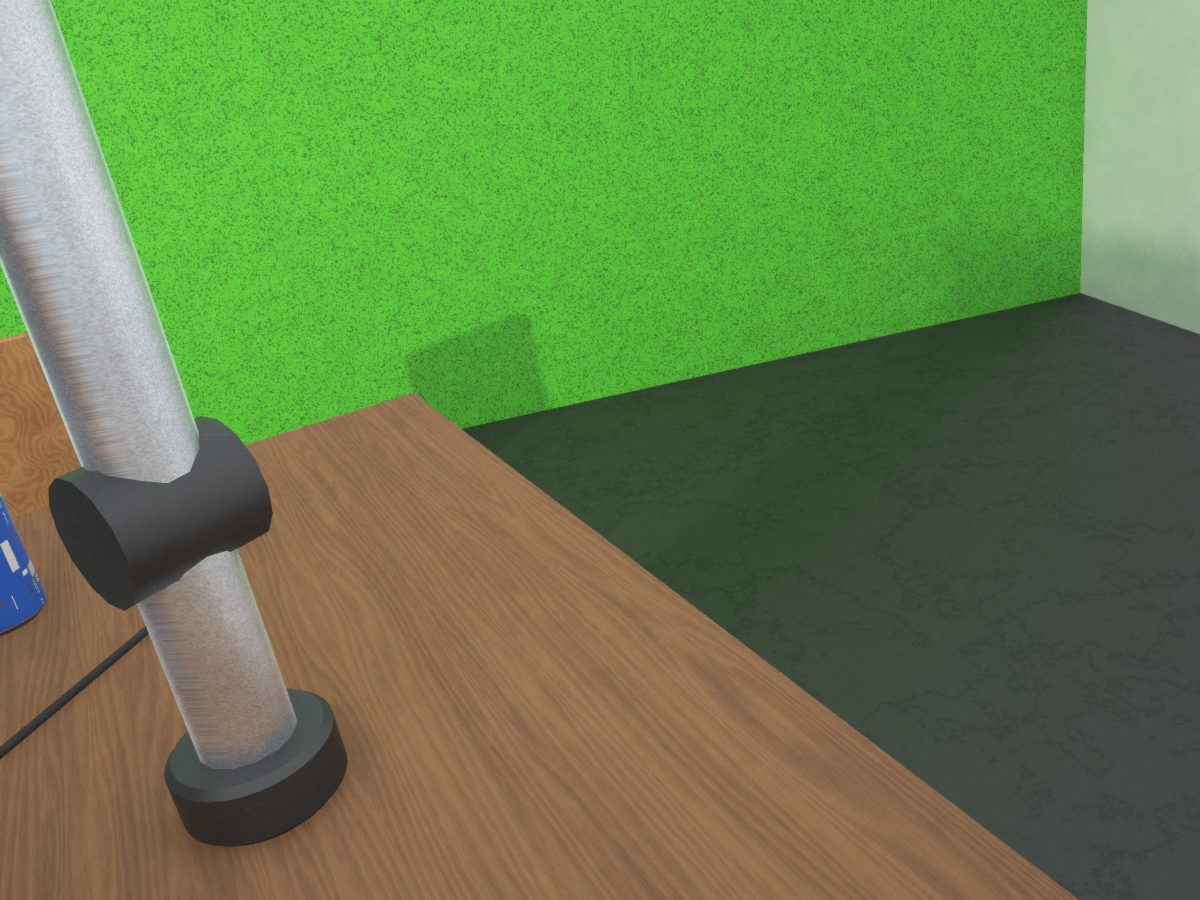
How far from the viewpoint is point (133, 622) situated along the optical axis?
2.306 ft

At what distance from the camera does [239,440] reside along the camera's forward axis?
1.479 ft

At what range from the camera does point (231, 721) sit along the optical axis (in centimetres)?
46.8

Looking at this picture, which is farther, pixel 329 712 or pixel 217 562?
pixel 329 712

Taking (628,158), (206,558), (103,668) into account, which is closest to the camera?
(206,558)

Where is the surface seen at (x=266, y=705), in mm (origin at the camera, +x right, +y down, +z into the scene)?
(-159, 122, 477)

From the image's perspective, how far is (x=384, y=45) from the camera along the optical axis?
9.156 ft

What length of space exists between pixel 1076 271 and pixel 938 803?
3437mm

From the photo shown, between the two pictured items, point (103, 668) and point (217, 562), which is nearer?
point (217, 562)

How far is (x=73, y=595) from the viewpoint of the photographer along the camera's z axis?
0.758 meters

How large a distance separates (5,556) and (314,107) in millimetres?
2380

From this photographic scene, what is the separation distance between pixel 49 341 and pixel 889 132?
3116mm

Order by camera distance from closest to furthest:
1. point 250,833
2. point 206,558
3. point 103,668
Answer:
point 206,558 → point 250,833 → point 103,668

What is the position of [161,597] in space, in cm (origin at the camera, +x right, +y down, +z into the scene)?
(-19.3, 6.5, 44.0)

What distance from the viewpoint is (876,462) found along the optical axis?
8.267 feet

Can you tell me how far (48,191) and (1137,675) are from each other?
68.43 inches

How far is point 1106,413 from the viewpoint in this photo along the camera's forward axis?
8.404ft

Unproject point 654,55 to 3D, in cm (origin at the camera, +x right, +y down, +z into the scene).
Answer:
(16.0, -115.5, 293.0)

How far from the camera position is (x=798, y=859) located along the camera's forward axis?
416 mm

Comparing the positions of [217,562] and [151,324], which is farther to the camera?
[217,562]

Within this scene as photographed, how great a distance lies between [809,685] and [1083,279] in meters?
2.336

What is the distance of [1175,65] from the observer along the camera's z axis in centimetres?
280.8

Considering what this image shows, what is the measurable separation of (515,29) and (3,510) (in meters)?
2.464
